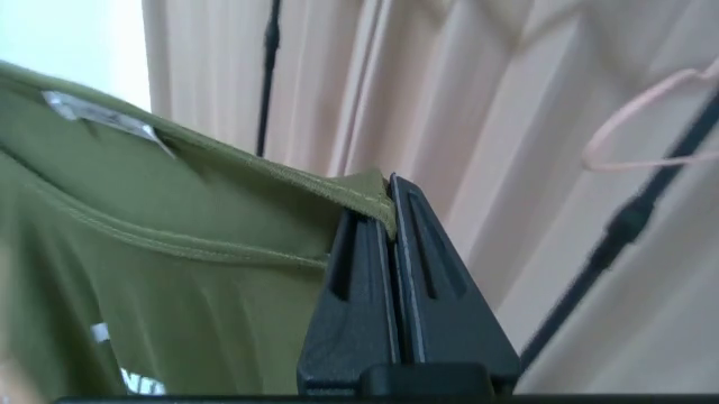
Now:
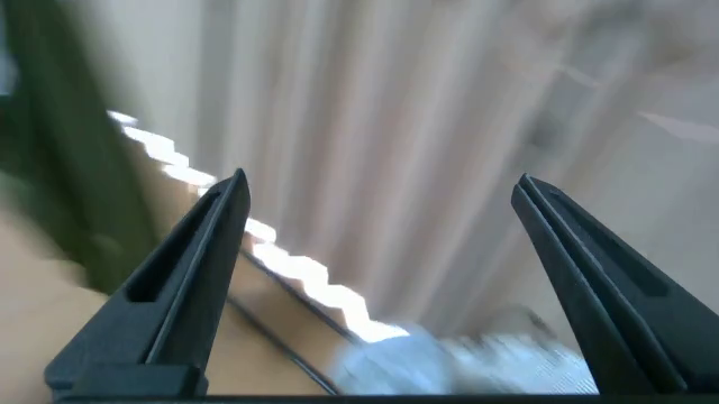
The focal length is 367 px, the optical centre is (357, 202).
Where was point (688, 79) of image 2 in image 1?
out of view
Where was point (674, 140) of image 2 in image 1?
out of view
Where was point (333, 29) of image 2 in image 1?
[381, 78]
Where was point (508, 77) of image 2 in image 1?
[578, 134]
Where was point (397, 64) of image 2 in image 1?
[449, 115]
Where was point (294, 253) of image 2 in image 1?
hidden
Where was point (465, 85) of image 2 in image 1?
[526, 140]
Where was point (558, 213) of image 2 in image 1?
on the gripper
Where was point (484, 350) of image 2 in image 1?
out of view
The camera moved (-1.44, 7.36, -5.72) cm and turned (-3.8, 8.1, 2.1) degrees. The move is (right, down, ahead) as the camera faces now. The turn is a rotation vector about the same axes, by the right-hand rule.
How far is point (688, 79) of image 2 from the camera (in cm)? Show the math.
Same point in image 1: out of view, so can't triangulate
Estimated depth ≈ 57.0 cm
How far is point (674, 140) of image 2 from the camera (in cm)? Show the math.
Same point in image 1: out of view, so can't triangulate
Estimated depth ≈ 60.7 cm
